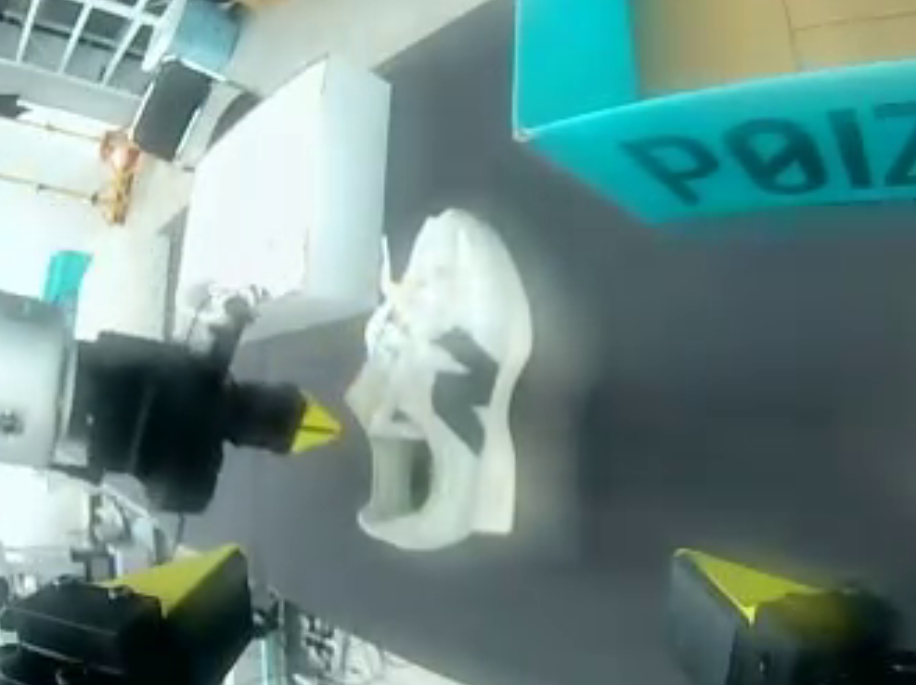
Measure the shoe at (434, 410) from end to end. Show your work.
Real span ~ 28.3 cm
Opposite edges: (421, 550), (454, 210)
Span in pixels = sqrt((454 - 421)**2 + (550 - 210)**2) = 342 px
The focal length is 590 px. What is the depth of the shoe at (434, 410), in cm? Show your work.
Depth = focal length * real span / span in pixels = 590 * 28.3 / 342 = 48.8 cm
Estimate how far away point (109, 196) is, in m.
4.057
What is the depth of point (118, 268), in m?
1.091
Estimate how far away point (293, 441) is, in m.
0.388
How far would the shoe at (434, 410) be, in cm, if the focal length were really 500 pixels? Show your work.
Depth = focal length * real span / span in pixels = 500 * 28.3 / 342 = 41.4 cm
